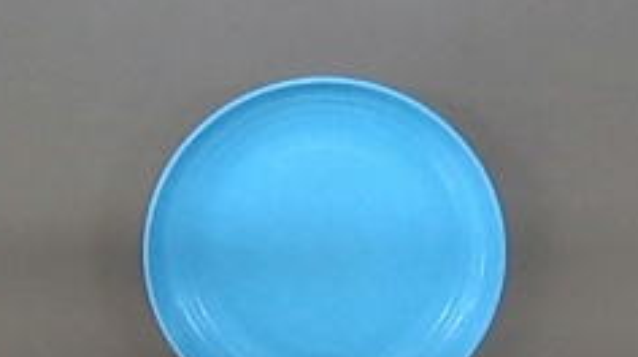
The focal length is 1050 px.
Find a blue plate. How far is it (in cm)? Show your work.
Pixel: (325, 223)
Edge pixels: (144, 252), (504, 252)
Apparent size = 504 - 144 = 360 px
Real size: about 19.7 cm
Distance from the camera = focal length * real size / apparent size = 1050 * 19.7 / 360 = 57.5 cm
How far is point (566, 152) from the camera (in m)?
0.59
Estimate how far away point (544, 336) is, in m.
0.61
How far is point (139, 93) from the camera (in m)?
0.58
